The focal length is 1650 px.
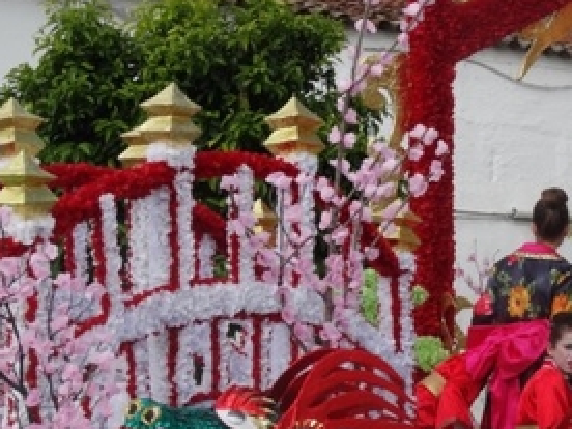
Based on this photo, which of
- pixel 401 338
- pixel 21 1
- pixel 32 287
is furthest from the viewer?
pixel 21 1

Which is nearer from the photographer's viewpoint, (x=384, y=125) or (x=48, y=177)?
(x=48, y=177)

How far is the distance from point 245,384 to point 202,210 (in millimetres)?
691

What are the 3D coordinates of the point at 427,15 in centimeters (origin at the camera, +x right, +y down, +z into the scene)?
(68, -96, 793)

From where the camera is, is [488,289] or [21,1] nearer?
[488,289]

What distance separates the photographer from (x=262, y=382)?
17.4 feet

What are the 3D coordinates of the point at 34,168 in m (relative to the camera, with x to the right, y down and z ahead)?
(-0.67, -0.12, 4.45)

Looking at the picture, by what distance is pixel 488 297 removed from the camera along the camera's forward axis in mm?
6661

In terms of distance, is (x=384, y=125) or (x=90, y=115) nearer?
(x=90, y=115)

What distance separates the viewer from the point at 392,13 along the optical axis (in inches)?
662

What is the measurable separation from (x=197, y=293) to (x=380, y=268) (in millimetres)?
988

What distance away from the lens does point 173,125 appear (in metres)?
5.08

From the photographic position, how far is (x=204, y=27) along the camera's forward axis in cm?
1133

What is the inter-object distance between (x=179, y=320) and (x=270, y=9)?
6800mm

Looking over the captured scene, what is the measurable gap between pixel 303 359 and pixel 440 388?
1.82 metres

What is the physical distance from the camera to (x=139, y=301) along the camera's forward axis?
4.90 meters

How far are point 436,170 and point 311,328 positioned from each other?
0.81 meters

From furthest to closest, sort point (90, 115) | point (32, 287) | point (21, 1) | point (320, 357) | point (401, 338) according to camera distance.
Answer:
point (21, 1) → point (90, 115) → point (401, 338) → point (320, 357) → point (32, 287)

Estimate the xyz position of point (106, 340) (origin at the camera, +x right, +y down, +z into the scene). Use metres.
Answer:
(-0.47, 0.33, 4.38)

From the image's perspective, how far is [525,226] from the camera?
18436 millimetres

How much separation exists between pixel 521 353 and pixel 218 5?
7.05 m

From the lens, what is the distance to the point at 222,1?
12.9m

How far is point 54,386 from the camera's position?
391 cm
